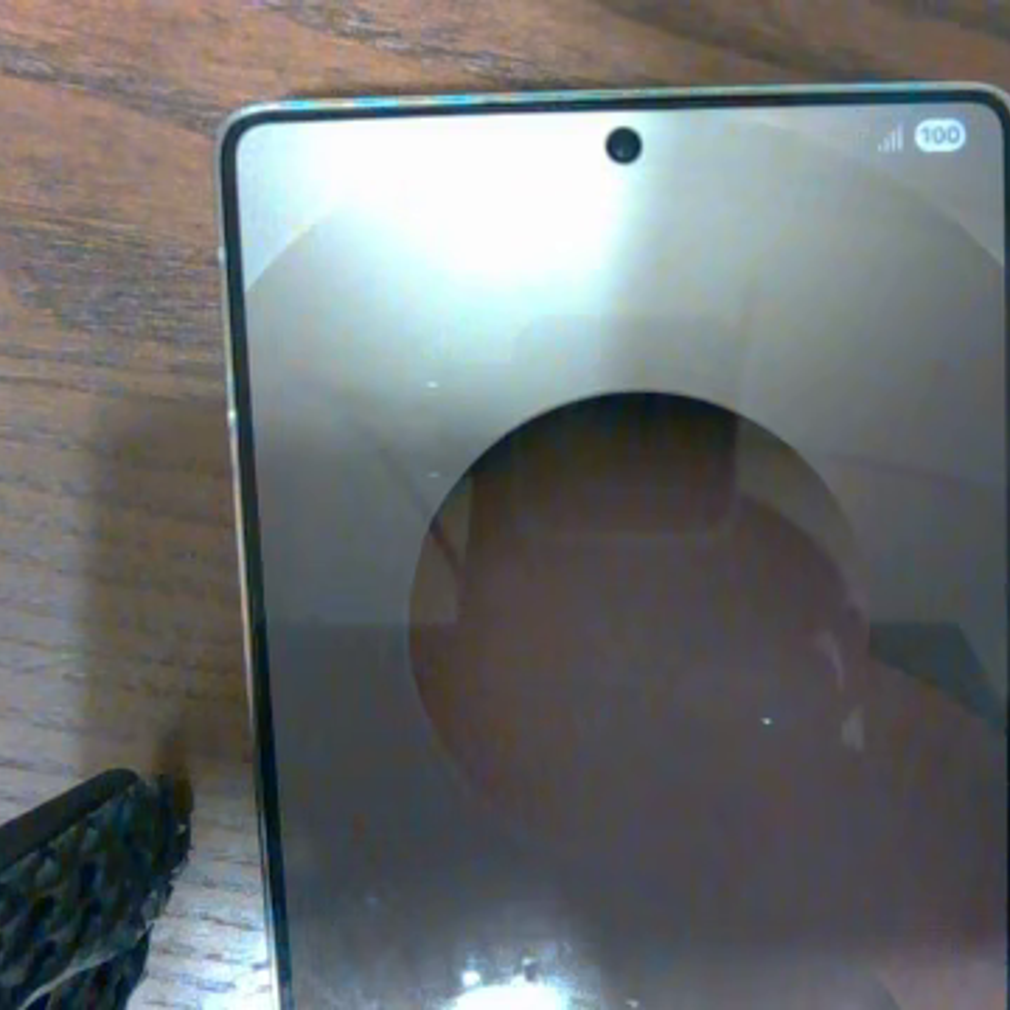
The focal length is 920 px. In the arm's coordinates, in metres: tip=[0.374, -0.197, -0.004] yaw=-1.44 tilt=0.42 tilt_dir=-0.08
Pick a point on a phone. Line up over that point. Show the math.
Phone: pixel (624, 562)
Spot straight below the gripper: (598, 828)
Gap right in the picture ≈ 0.002 m
Gap up in the picture ≈ 0.028 m
Picture right, in the arm's axes = (cos(yaw), sin(yaw)) = (cos(-1.44), sin(-1.44)) = (0.130, -0.991)
Picture up, in the arm's axes = (-sin(yaw), cos(yaw)) = (0.991, 0.130)
Move = gap right × picture right + gap up × picture up = 0.002 × (0.130, -0.991) + 0.028 × (0.991, 0.130) = (0.028, 0.002) m
New position = tip + move = (0.374, -0.197) + (0.028, 0.002) = (0.402, -0.195) m
Length of the move = √(0.028² + 0.002²) = 0.028 m
Lined up to begin with (within 0.02 m)? 0.028 ≥ 0.02, so no
